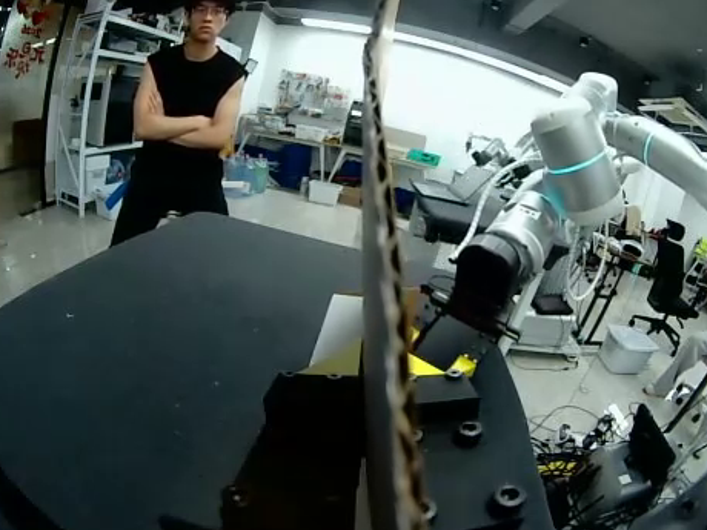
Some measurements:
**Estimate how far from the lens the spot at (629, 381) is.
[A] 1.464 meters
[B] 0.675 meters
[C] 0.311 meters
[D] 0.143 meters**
A

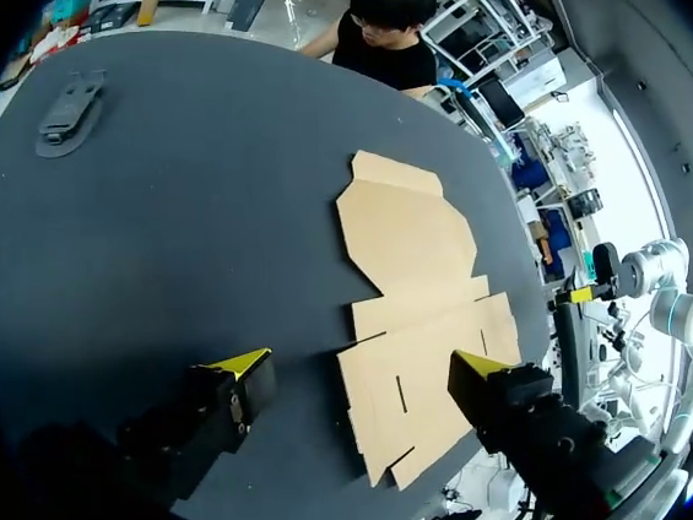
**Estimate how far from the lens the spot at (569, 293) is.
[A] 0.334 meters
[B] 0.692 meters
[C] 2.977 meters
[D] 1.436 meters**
A

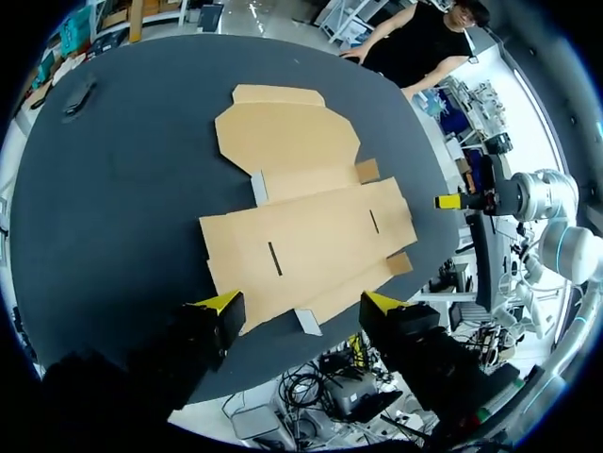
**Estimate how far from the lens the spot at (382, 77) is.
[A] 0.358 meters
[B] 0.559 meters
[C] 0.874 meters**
B

